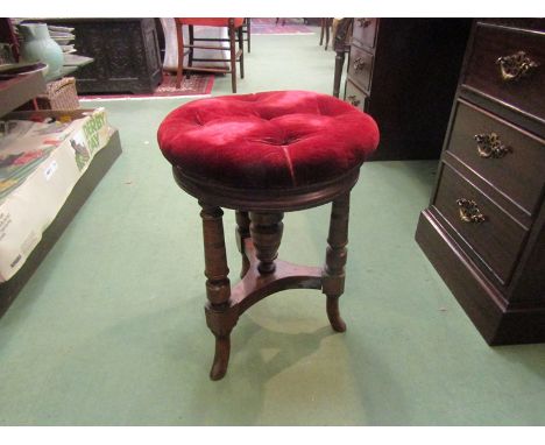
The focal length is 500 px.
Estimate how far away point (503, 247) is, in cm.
102.5
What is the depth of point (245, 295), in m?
0.981
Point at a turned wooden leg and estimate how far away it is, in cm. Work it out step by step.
Position in the image: (218, 289)
Edges: (211, 207), (223, 375)
Size in pixels = √((223 − 211)² + (375 − 207)²) = 168 px
Actual size ≈ 30.3 cm
Distance from the camera = focal length × actual size ÷ size in pixels = 500 × 30.3 ÷ 168 = 90.2 cm
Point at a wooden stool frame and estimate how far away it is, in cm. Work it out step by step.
Position in the image: (263, 251)
Edges: (205, 313), (354, 169)
Size in pixels = √((354 − 205)² + (313 − 169)²) = 207 px
Actual size ≈ 39.5 cm
Distance from the camera = focal length × actual size ÷ size in pixels = 500 × 39.5 ÷ 207 = 95.4 cm
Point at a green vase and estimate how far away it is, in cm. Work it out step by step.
Position in the image: (41, 48)
Edges: (23, 23), (59, 75)
Size in pixels = √((59 − 23)² + (75 − 23)²) = 63 px
Actual size ≈ 20.9 cm
Distance from the camera = focal length × actual size ÷ size in pixels = 500 × 20.9 ÷ 63 = 165.9 cm
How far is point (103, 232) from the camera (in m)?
1.443
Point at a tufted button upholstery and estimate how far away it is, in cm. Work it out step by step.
Position in the image: (267, 138)
Edges: (160, 140), (376, 138)
Size in pixels = √((376 − 160)² + (140 − 138)²) = 216 px
Actual size ≈ 33.2 cm
Distance from the camera = focal length × actual size ÷ size in pixels = 500 × 33.2 ÷ 216 = 76.9 cm
